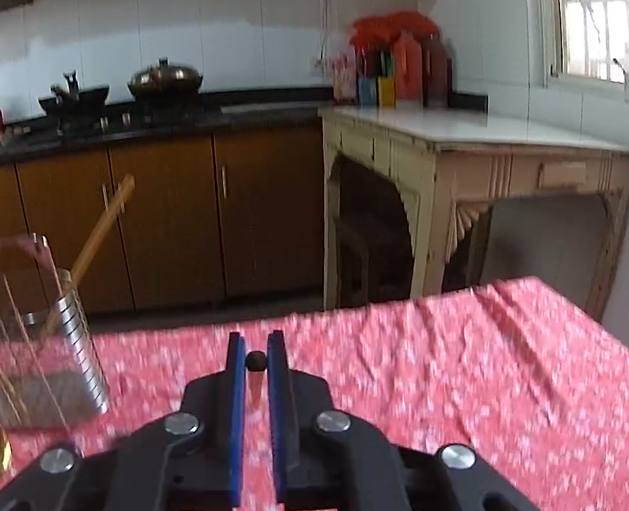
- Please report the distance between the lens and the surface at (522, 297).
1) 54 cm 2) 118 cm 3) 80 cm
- 1)
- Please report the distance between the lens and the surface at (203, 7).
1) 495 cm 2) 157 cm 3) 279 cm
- 2)
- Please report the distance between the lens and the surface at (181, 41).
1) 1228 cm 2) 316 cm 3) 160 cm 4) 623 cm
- 3)
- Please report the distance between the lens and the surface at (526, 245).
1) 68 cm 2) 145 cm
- 2)
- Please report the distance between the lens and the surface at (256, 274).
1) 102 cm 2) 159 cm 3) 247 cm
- 2)
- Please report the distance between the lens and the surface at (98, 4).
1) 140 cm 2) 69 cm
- 1)
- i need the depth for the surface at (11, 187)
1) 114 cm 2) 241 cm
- 1)
